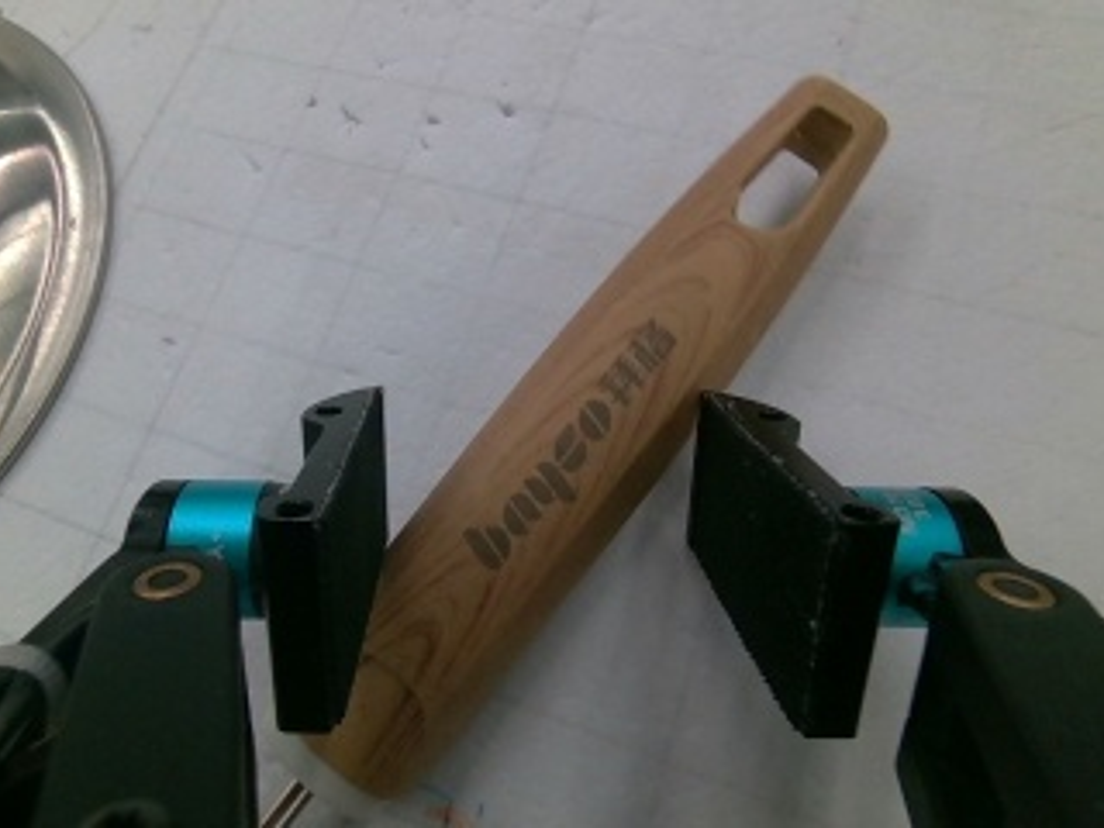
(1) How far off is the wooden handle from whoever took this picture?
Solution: 0.101 m
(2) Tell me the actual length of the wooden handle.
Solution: 0.123 m
